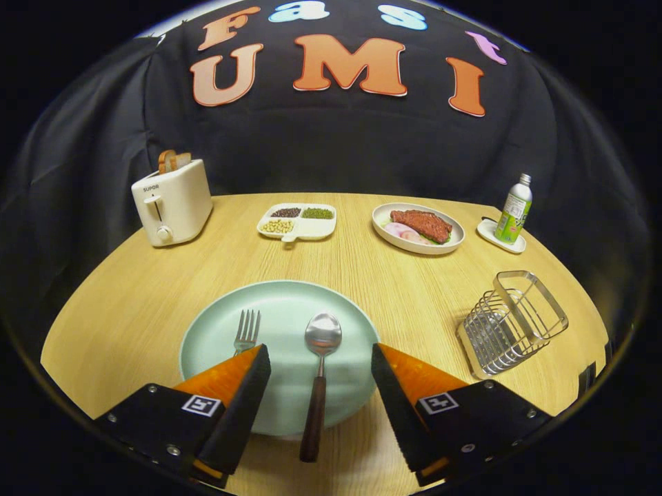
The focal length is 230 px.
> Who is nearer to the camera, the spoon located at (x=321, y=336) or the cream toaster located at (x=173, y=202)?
The spoon.
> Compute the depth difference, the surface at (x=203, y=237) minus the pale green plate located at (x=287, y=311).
16.9 cm.
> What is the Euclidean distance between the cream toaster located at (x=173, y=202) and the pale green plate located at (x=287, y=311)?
32.2 cm.
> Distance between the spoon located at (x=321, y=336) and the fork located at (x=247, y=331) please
8.6 cm.
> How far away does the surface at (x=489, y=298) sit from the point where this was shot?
18.3 cm.
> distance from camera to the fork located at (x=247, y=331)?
22.8 cm.
